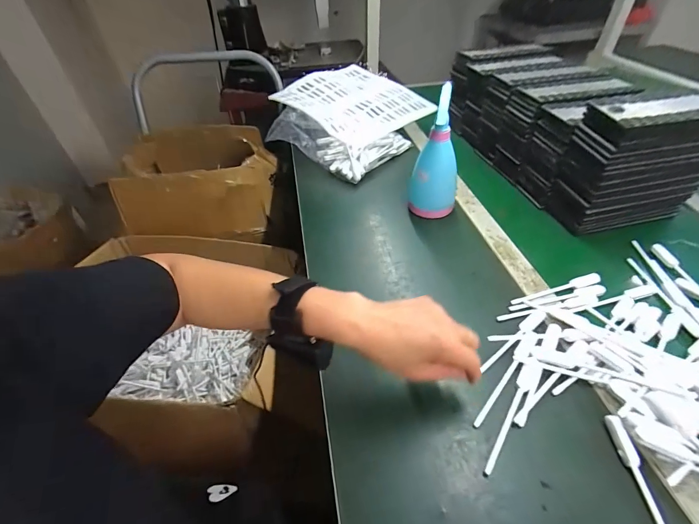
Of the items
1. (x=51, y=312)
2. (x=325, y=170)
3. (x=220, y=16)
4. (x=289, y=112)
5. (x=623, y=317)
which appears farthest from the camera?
(x=220, y=16)

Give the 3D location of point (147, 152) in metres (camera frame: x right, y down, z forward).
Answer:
(-0.662, -0.360, 1.098)

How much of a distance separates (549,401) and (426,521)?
7.14 inches

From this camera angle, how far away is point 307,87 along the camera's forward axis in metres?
0.817

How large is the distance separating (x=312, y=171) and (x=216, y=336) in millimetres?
466

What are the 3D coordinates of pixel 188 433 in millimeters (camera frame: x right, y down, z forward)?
(-240, 256, 500)

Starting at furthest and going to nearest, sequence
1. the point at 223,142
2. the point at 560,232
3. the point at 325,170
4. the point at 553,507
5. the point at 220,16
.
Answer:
the point at 220,16 > the point at 223,142 > the point at 325,170 > the point at 560,232 > the point at 553,507

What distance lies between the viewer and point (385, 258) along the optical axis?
0.534 m

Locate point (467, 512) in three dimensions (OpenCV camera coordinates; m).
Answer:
(0.106, 0.226, 0.301)

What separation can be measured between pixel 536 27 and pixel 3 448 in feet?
7.589

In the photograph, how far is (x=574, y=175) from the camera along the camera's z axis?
0.533 m

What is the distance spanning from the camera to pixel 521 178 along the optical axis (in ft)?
2.128

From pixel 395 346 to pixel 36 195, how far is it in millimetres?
1393

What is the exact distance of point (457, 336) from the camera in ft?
1.021

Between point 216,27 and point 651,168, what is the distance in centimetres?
150.0

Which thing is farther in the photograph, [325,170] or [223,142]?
[223,142]

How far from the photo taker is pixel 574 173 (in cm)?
53.2

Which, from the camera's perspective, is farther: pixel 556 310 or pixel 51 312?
pixel 556 310

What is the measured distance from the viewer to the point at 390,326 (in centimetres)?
31.2

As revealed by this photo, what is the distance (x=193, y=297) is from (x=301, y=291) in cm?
11.7

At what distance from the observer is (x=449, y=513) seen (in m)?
0.302

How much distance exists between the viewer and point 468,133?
79.3 cm

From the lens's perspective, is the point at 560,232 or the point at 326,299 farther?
the point at 560,232
